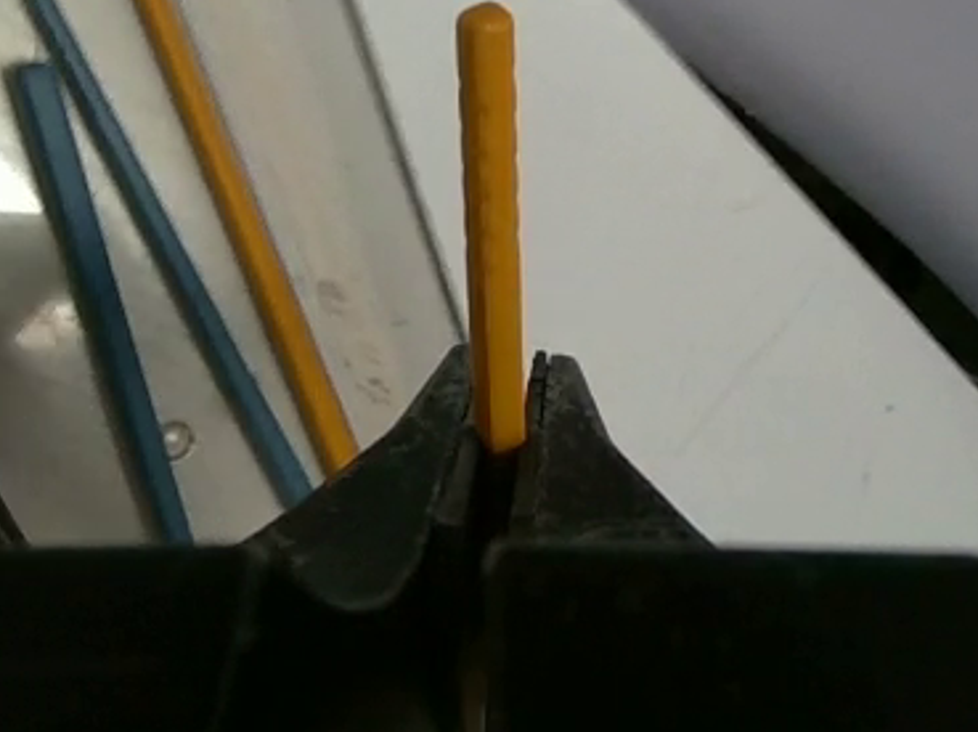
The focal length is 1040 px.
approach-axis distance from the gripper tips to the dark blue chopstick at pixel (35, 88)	5.8 cm
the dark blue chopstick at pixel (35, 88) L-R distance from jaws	Left 8.8 cm
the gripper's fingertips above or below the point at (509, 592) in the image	Above
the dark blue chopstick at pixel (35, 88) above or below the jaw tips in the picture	Above
